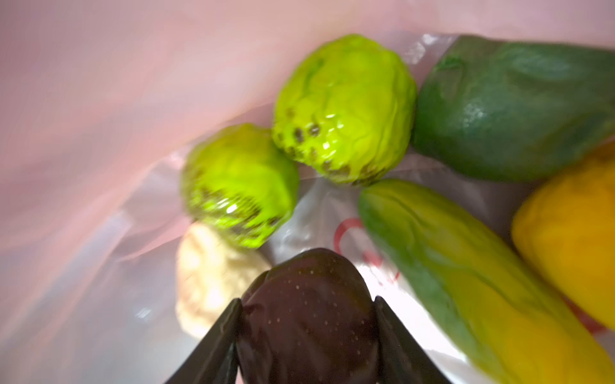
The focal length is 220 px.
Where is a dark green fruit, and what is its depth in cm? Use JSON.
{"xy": [512, 109], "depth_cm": 7.9}
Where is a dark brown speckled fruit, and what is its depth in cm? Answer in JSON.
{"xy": [306, 335], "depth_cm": 7.2}
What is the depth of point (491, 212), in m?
0.122
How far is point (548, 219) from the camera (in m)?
0.084
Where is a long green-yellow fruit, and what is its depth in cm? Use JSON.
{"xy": [466, 276], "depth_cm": 9.0}
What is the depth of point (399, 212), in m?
0.105
